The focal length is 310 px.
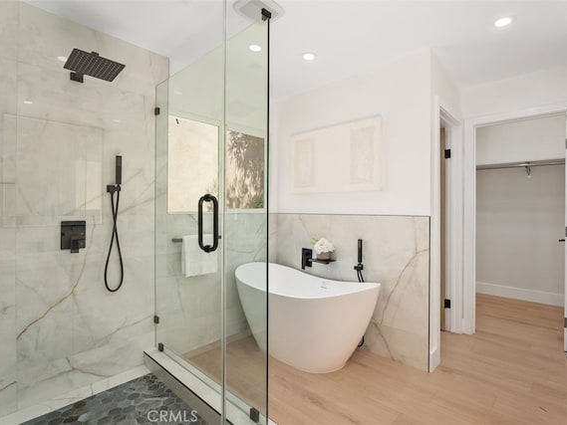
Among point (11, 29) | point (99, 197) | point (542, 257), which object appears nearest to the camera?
point (11, 29)

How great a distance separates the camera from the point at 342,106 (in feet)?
9.76

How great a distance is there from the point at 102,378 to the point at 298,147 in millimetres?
2598

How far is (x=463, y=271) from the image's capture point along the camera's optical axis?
306 cm

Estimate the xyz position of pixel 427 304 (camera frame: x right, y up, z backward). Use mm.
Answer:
(1132, -717, -2366)

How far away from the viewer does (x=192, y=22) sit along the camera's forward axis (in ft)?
6.57

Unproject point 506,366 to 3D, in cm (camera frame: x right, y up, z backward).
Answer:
(179, -124, -240)

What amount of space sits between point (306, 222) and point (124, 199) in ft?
5.76

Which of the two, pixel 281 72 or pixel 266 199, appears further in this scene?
pixel 281 72

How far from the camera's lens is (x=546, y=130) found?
372 cm

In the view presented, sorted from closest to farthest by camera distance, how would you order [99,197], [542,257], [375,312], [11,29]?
[11,29], [99,197], [375,312], [542,257]

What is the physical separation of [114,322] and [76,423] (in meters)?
0.58

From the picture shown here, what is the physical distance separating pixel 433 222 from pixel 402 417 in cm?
140

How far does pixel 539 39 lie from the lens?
7.23 feet

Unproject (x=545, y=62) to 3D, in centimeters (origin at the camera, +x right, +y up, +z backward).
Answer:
(222, 127, -253)

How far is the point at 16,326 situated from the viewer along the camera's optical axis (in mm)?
1715

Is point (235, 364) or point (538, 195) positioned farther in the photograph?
point (538, 195)

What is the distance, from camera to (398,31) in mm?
2170

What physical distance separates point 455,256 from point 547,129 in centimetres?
222

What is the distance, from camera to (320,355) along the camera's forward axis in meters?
2.29

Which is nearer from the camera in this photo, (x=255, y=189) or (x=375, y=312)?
(x=255, y=189)

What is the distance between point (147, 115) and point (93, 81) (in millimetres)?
367

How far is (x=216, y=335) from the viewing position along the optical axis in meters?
1.79
